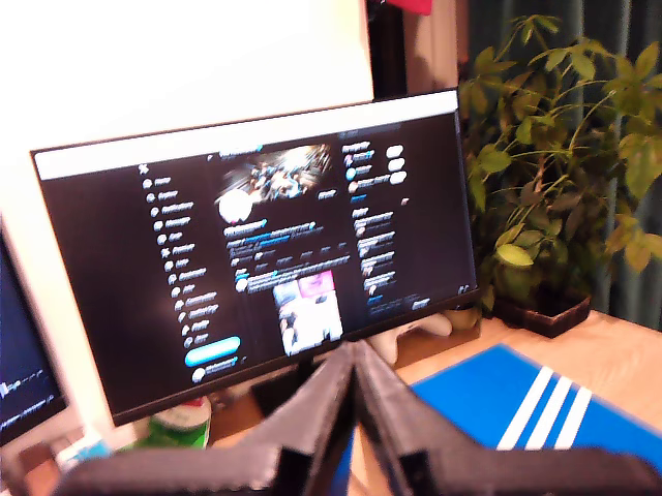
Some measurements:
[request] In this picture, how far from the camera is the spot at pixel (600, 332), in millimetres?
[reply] 821mm.
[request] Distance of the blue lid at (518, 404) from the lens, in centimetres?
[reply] 50.4cm.
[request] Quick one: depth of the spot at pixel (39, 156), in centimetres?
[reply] 49.2cm.
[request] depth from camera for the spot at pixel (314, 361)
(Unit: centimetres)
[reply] 79.5cm.
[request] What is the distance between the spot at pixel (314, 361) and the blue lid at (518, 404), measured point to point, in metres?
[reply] 0.375m.
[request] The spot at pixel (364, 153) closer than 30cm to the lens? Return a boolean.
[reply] False
